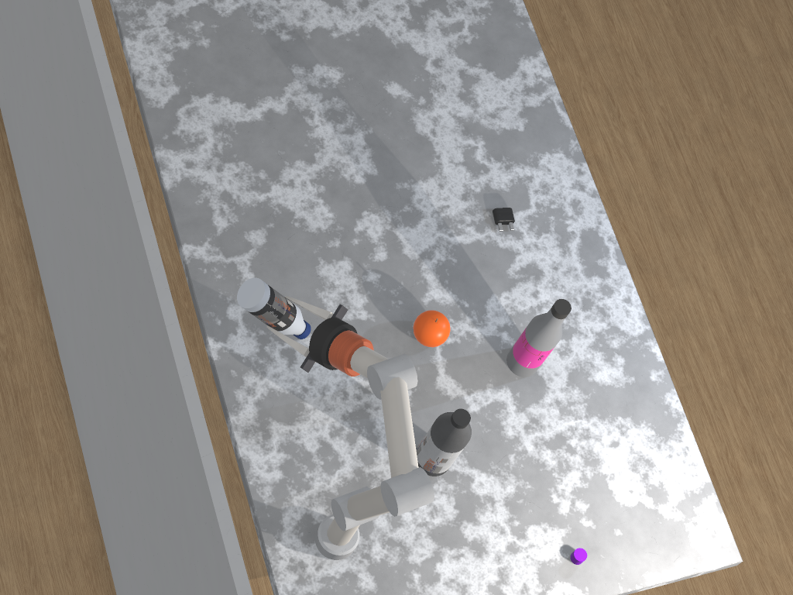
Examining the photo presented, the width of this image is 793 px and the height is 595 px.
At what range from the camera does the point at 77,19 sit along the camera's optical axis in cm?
255.1

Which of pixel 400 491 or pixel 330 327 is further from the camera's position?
pixel 330 327

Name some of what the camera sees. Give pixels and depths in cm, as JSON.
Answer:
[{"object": "bottle", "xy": [444, 441], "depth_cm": 258.9}, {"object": "plug", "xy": [503, 218], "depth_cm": 295.0}]

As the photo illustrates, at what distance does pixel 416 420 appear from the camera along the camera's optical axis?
9.026 feet

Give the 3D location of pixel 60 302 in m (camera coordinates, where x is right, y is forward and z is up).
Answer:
(-0.717, 3.395, -0.011)

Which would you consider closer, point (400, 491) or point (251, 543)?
point (400, 491)

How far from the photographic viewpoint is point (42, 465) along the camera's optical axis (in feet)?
11.388

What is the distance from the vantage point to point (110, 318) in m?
2.780

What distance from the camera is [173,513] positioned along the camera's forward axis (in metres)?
2.517

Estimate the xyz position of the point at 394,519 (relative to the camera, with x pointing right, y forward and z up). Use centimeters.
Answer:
(-0.3, 266.3, -37.2)

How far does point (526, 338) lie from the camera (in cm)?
273.7

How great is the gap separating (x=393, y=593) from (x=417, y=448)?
259mm

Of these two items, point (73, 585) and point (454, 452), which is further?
point (73, 585)

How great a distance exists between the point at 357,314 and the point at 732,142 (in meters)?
1.815

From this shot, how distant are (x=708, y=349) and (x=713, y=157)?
1.872 feet

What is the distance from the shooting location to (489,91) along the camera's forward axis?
3.089 metres

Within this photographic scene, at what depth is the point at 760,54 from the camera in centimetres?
443.3

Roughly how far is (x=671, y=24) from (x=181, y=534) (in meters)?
2.488
